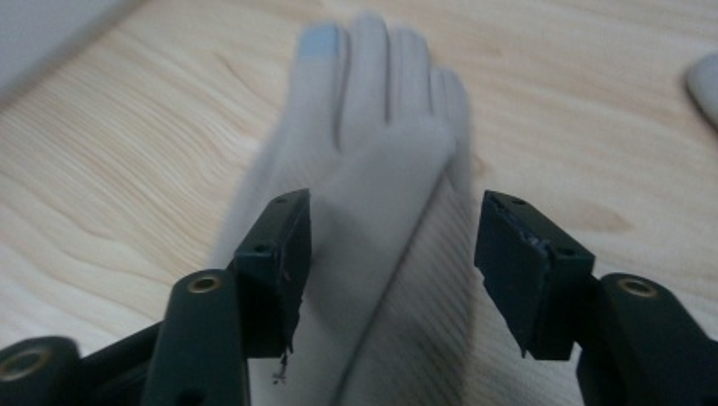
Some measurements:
Give me the range from the camera to the spot at pixel (454, 90).
15.9 centimeters

What distance is the spot at pixel (417, 246) from the camera at?
10.2 centimeters

Camera-wise, the spot at pixel (605, 285) or the spot at pixel (114, 83), which is closer?
the spot at pixel (605, 285)

Where along the depth axis is the spot at pixel (625, 29), counting from the camera?
17.1 centimeters

Along the viewing direction, how far away is the spot at pixel (471, 56)?
17.0 centimeters

Estimate how far from the lens the spot at pixel (585, 58) is.
16.4 centimeters

Estimate the real-world distance between the spot at pixel (605, 285) and the spot at pixel (114, 83).
21.2 centimeters

